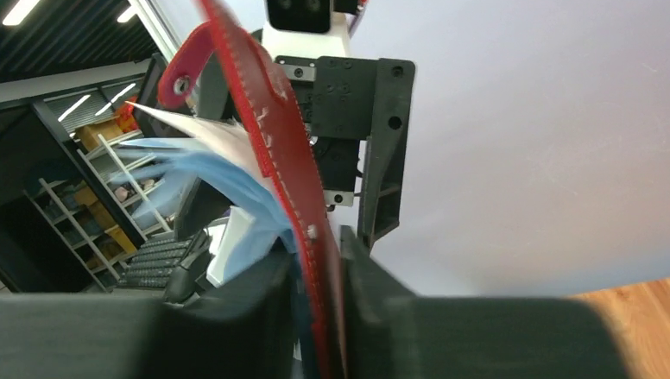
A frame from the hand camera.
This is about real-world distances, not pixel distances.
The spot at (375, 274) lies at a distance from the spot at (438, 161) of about 23.2 in.
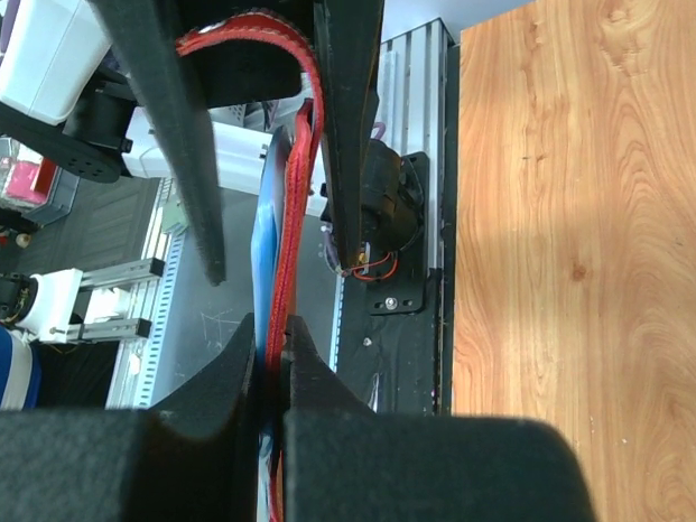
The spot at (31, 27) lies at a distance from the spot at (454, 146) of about 17.4 in.
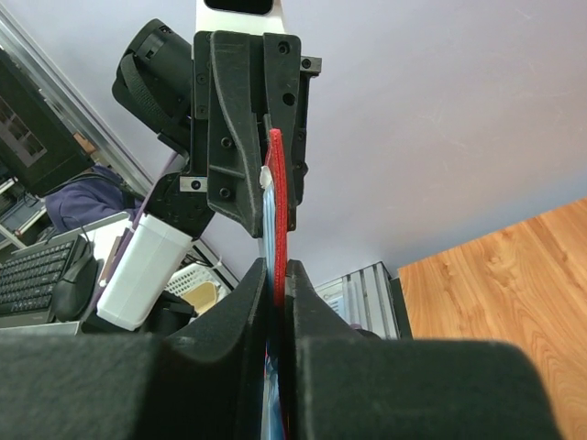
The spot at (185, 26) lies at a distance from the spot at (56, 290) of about 16.6 in.
